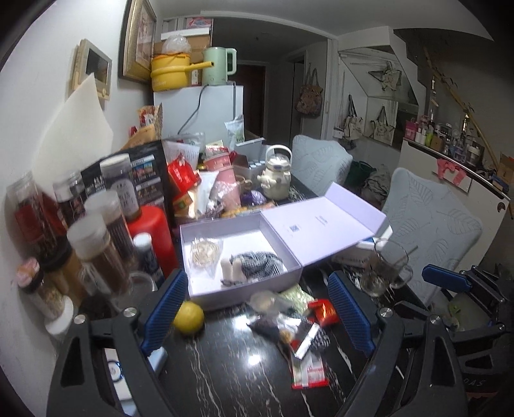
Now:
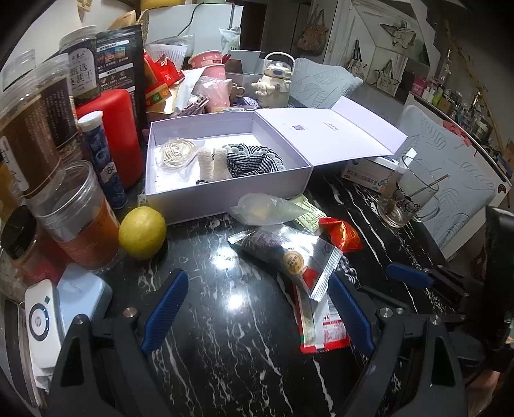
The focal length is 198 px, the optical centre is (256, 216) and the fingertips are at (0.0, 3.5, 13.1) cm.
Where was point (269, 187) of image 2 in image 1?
[271, 284]
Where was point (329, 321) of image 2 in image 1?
[311, 369]
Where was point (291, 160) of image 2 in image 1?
[288, 259]
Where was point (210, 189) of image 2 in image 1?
[231, 291]
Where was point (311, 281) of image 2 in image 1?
[295, 346]
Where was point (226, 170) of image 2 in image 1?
[241, 274]
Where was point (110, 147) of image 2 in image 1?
[156, 255]
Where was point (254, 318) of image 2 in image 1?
[263, 369]
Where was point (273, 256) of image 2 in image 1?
[273, 332]
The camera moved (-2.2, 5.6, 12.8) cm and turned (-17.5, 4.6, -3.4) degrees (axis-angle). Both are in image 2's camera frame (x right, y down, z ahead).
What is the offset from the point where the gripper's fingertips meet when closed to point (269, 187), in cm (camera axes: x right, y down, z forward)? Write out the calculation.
Match in image 1: (271, 284)
Lens distortion: too large to triangulate
Depth by eye ≈ 26.5 cm
Right of the camera = (x − centre x) × depth / focal length = (269 − 256) × 26.5 / 198 = 1.7 cm
Down from the camera = (y − centre y) × depth / focal length = (187 − 216) × 26.5 / 198 = -3.9 cm
Offset = (right, down, depth) − fingertips = (1.7, -3.9, 26.5) − (0.0, 3.5, 13.1) = (1.7, -7.4, 13.4) cm
Between the fingers? no
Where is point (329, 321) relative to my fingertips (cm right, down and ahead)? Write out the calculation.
Match in image 1: (311, 369)
Lens distortion: too large to triangulate
Depth by eye ≈ 17.8 cm
Right of the camera ≈ 7.7 cm
Down from the camera ≈ 11.1 cm
Offset = (right, down, depth) − fingertips = (7.7, 11.1, 17.8) − (0.0, 3.5, 13.1) = (7.7, 7.6, 4.7) cm
Between the fingers? no
